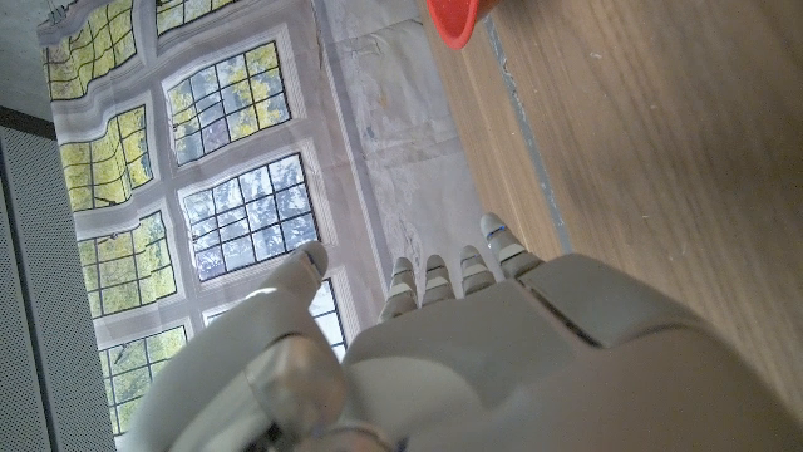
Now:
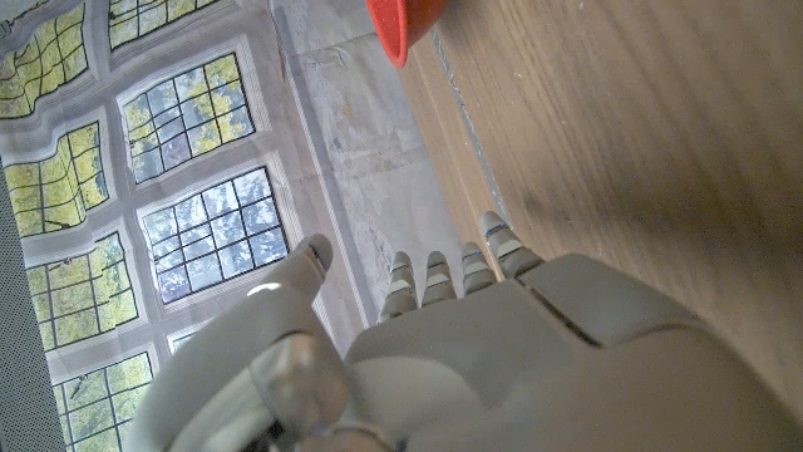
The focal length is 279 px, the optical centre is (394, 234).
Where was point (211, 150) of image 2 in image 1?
[249, 135]
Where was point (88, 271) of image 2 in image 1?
[132, 247]
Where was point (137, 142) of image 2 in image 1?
[180, 126]
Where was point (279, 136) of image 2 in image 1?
[313, 123]
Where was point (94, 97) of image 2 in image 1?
[142, 81]
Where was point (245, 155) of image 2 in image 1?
[280, 141]
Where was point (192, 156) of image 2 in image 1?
[230, 140]
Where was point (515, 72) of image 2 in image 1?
[592, 52]
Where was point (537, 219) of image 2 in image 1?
[599, 213]
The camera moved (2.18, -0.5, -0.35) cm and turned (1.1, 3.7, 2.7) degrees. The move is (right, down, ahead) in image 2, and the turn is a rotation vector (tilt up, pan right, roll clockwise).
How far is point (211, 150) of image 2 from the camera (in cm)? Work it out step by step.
Match in image 1: (249, 135)
Lens distortion: small, but non-square pixels can throw off triangulation
Estimated depth ~ 54.1 cm
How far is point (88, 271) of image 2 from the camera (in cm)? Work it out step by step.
Match in image 1: (132, 247)
Lens distortion: small
With the camera's turn undone = (132, 247) rotated by (-1.1, -3.7, -2.7) degrees = (97, 267)
Parallax in x = 97 - 88 = 9 px, too small to triangulate
Estimated depth ~ 59.9 cm
